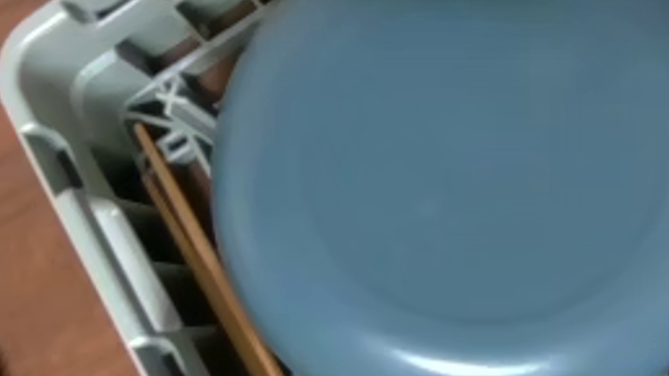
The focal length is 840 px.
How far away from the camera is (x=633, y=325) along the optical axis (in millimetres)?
270

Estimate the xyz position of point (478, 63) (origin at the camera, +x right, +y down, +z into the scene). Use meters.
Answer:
(0.046, -0.040, 0.279)

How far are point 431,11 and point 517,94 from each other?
40mm

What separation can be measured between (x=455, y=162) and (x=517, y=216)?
1.04 inches

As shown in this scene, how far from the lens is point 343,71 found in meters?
0.287

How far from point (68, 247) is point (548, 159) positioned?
0.827 ft

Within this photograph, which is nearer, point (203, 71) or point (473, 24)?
point (473, 24)

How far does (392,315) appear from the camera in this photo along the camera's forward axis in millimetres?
274

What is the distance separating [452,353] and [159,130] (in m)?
0.199

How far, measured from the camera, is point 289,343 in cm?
29.5

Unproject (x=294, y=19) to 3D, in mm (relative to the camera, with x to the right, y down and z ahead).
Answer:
(-14, -58, 297)

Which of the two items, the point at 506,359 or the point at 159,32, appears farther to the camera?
the point at 159,32

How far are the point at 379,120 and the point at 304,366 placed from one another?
9.1cm

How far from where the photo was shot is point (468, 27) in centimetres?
28.1

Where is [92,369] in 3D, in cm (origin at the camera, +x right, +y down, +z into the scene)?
(-12.0, 9.0, 40.6)

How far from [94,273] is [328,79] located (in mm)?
112

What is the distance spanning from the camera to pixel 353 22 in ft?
0.948

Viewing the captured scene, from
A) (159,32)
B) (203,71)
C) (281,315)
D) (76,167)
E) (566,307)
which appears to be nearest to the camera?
(566,307)

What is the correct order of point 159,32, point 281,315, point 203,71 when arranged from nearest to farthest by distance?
point 281,315 < point 159,32 < point 203,71

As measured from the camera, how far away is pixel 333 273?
279 mm

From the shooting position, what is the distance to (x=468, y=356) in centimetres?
27.2

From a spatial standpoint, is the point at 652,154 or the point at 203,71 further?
the point at 203,71

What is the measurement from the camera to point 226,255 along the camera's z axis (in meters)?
0.302
